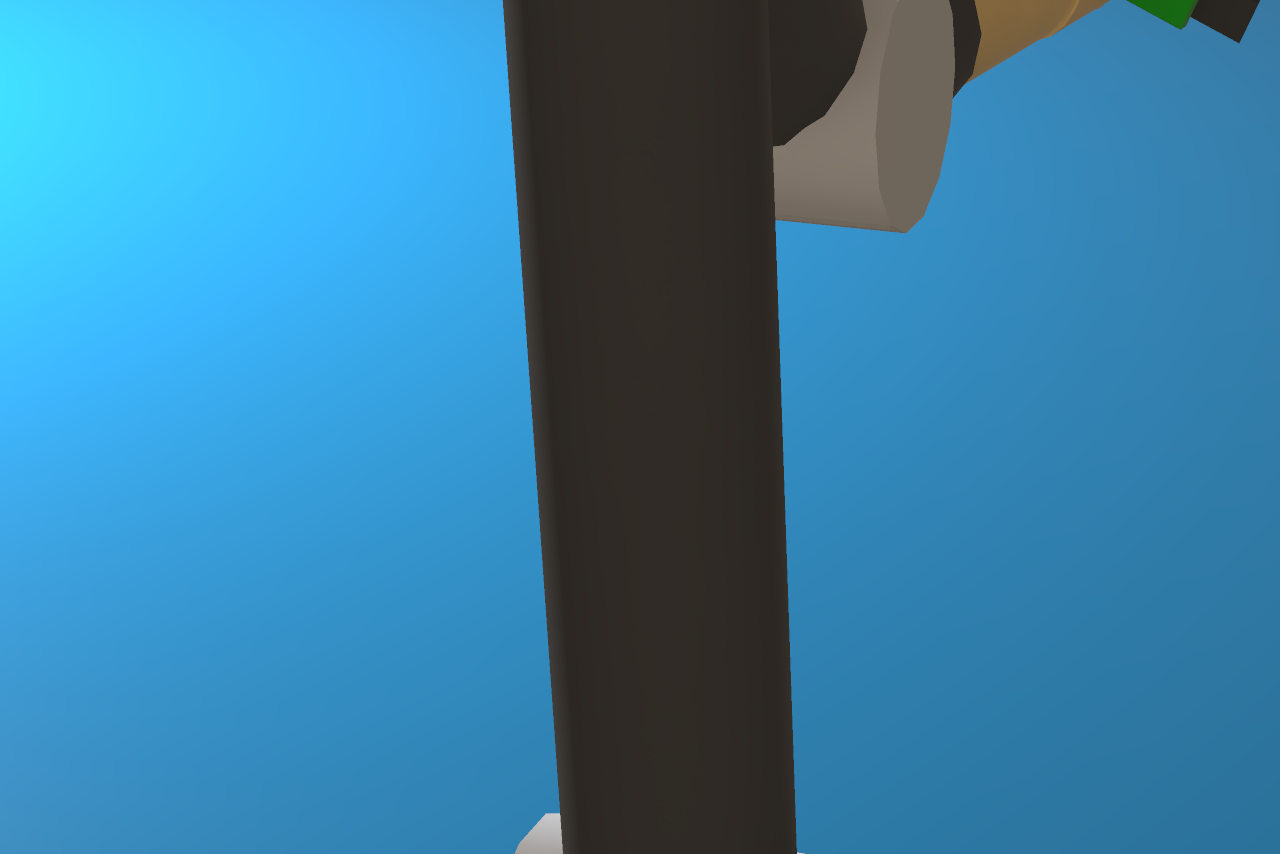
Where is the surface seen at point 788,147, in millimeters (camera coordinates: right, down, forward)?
(36, -68, 809)

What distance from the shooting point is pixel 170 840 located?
1.056m

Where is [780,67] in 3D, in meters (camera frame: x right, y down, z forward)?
(0.033, -0.083, 0.768)

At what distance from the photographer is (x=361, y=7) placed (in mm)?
2141

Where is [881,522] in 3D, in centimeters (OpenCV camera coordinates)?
(9.5, 3.7, 130.2)

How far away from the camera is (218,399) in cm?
144.4

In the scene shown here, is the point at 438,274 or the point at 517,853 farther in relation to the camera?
the point at 438,274

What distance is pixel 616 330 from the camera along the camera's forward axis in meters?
0.641

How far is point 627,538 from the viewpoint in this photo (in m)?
0.661

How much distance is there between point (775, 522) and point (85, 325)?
0.914 m

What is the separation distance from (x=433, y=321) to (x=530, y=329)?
887 mm

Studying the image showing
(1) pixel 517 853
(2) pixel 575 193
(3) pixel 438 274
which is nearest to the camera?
(2) pixel 575 193

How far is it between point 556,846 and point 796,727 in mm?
405

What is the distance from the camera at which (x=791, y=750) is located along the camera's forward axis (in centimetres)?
70.5

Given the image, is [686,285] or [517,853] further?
[517,853]

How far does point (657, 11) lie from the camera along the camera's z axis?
61.2 cm

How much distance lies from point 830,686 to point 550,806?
0.431 feet

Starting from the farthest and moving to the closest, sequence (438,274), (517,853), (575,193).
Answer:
(438,274), (517,853), (575,193)

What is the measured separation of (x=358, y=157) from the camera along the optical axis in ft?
5.926

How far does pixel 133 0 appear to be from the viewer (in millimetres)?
2167

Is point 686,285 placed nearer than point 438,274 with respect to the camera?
Yes

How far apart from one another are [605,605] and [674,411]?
4.7 centimetres

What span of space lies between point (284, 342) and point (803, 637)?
1.321ft
